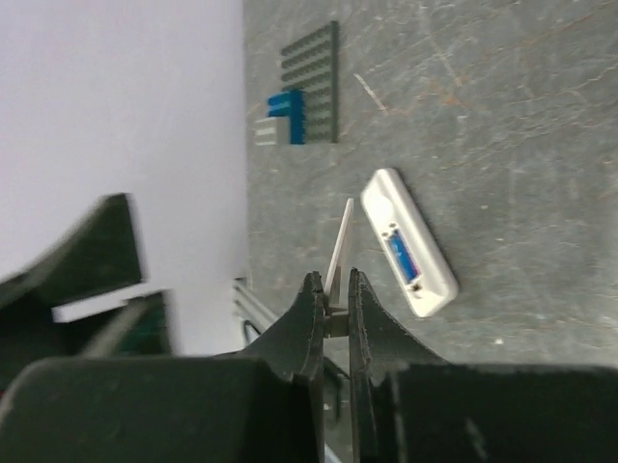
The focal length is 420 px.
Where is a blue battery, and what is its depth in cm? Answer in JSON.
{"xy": [403, 256], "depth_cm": 35.1}
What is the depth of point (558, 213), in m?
0.251
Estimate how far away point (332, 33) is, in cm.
44.0
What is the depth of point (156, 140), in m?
0.713
